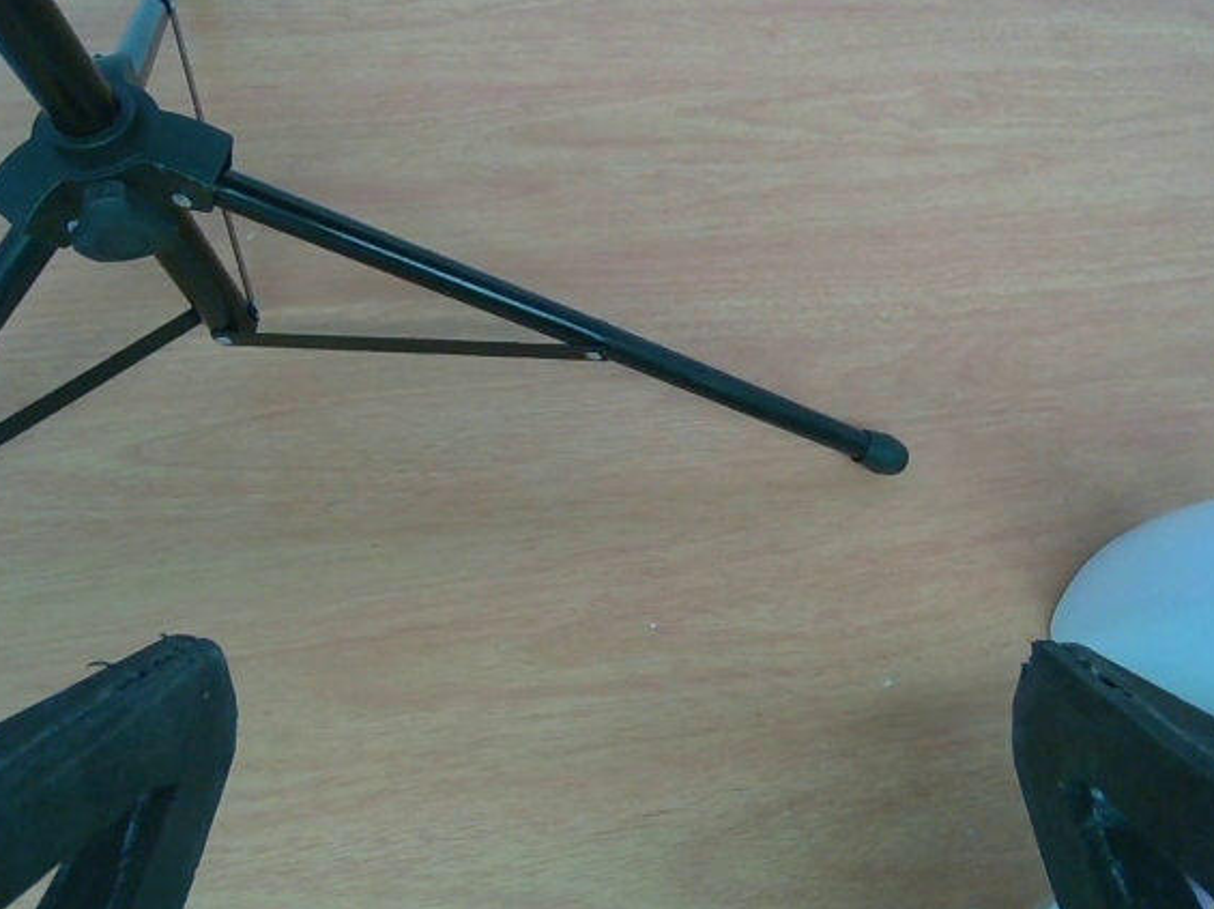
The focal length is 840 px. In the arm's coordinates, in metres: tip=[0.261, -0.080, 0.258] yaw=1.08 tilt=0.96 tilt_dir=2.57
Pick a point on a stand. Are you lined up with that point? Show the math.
Stand: pixel (106, 181)
Spot straight below the gripper: (550, 801)
Error right in the picture: about -0.140 m
Error up in the picture: about 0.149 m
Picture right, in the arm's axes = (cos(yaw), sin(yaw)) = (cos(1.08), sin(1.08)) = (0.471, 0.882)
Picture up, in the arm's axes = (-sin(yaw), cos(yaw)) = (-0.882, 0.471)
Move = error right * picture right + error up * picture up = -0.140 * (0.471, 0.882) + 0.149 * (-0.882, 0.471) = (-0.197, -0.053) m
New position = tip + move = (0.261, -0.080) + (-0.197, -0.053) = (0.064, -0.133) m
Length of the move = sqrt((-0.197)^2 + (-0.053)^2) = 0.204 m
Lined up (within 0.02 m)? 0.204 >= 0.02, so no
